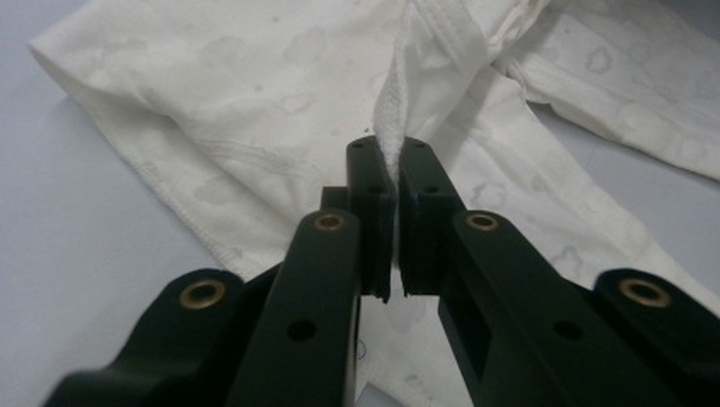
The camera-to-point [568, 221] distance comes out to sixteen centimetres.
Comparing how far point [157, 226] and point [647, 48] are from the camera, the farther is point [647, 48].
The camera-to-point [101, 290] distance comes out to thirteen centimetres.
